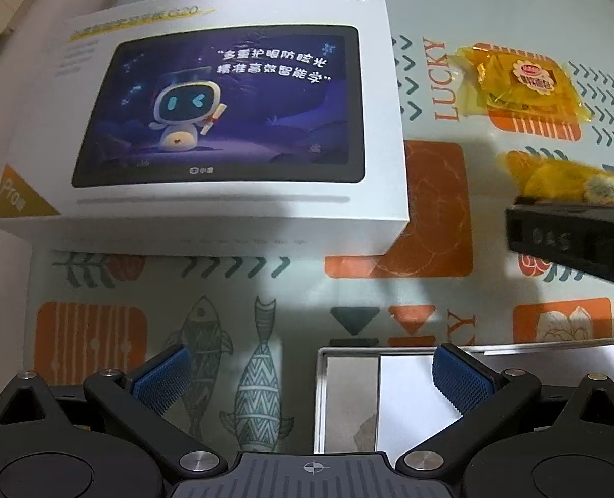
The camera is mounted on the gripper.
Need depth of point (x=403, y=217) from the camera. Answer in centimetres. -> 17.5
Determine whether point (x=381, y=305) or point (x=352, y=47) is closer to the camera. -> point (x=352, y=47)
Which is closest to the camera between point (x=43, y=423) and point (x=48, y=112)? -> point (x=43, y=423)
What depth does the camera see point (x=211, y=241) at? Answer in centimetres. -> 21.0
